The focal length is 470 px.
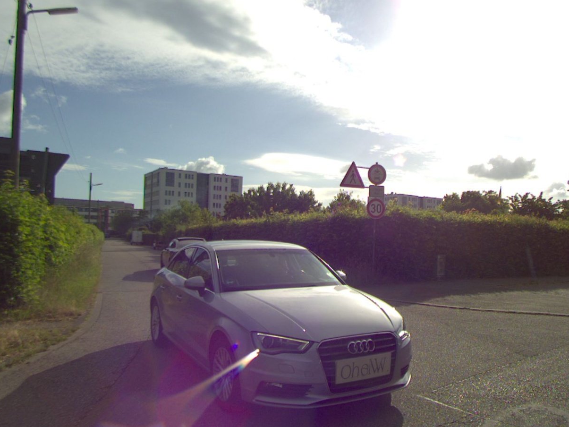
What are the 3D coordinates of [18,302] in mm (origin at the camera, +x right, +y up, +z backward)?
(-4468, -1444, -8160)

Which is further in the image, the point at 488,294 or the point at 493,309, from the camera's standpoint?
the point at 488,294

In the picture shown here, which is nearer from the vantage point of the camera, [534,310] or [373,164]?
[534,310]

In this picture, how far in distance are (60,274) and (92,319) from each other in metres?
2.38

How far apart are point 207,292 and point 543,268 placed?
1804cm

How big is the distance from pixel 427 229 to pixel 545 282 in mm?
4967

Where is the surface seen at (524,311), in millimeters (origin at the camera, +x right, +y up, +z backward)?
(4957, -1927, -9295)

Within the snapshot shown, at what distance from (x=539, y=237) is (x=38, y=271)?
17.8m

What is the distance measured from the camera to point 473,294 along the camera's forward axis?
1149cm

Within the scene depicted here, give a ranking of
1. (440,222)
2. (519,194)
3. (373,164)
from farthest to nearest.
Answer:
(519,194) → (440,222) → (373,164)

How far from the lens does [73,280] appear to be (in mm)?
12154

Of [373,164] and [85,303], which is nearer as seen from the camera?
[85,303]

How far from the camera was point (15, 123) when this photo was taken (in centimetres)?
1236

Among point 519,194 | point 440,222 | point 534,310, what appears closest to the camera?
point 534,310

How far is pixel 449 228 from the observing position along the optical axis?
15427 millimetres

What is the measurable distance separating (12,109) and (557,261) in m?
20.4

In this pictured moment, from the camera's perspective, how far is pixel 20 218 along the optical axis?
819cm

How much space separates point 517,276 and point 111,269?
16.9 m

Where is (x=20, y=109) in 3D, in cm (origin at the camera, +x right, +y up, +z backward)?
(-666, 252, -1242)

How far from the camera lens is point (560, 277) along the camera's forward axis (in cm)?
1821

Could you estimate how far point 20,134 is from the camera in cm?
1242

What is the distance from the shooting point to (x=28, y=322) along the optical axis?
300 inches

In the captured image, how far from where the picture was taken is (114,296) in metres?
11.6
